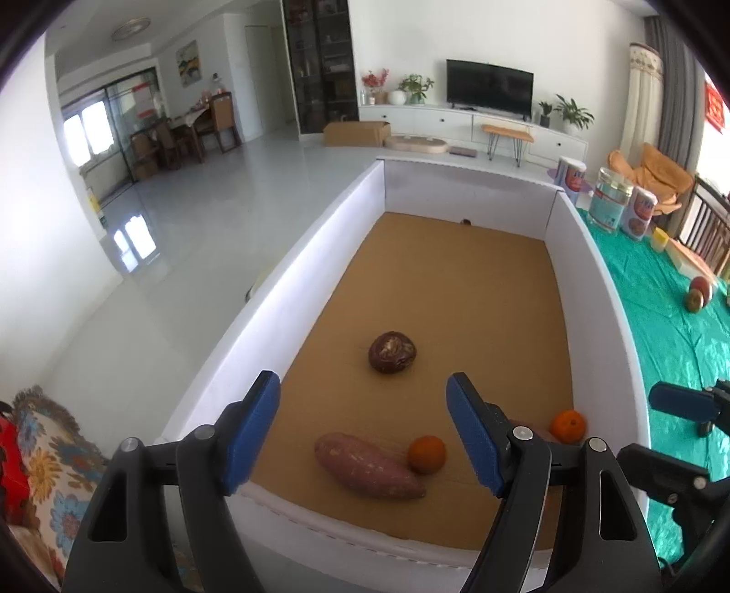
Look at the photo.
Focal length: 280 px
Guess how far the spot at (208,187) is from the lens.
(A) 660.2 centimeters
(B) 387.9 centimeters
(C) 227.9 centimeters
C
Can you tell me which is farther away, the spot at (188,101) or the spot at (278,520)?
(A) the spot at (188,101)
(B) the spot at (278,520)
A
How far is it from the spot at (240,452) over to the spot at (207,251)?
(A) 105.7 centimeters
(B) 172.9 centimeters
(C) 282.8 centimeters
B
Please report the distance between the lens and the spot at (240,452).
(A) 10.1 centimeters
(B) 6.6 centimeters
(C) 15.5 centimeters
B
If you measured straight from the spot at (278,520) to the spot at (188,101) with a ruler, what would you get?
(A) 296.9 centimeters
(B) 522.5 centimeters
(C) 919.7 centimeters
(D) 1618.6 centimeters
B
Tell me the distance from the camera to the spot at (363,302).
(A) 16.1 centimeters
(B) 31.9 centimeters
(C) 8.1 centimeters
B
